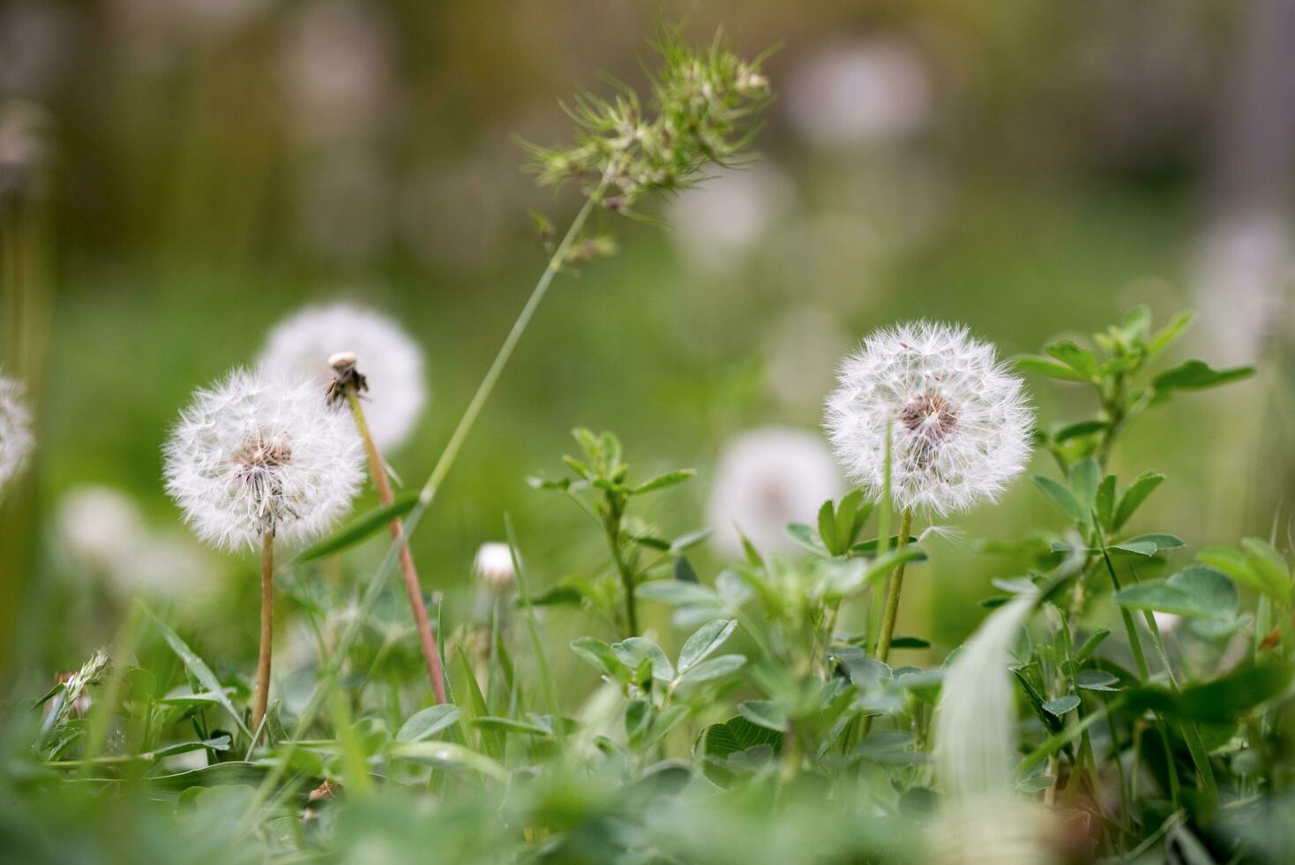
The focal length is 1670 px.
What's the depth to the dandelion seed at (929, 417)? Give it in centimetres.
33.4 centimetres.
Quick one: depth of the spiky grass flower head at (662, 126)? Give it in centimetres.
36.3 centimetres.
Give me the direct distance from the thin green grass stalk at (880, 548) to the blurred dandelion in background at (372, 360). Give it in centimetres.
19.7 centimetres.
For this image, determine the depth of the blurred dandelion in background at (372, 360). Give it in centimetres.
46.5 centimetres.
Find the distance between the thin green grass stalk at (880, 548) and the camera. Give it in centimetres.
31.4 centimetres.
Estimate how far the dandelion seed at (929, 417) lies from the spiky grass flower head at (662, 126) in the physical scene. Give it in centimetres.
8.8 centimetres.
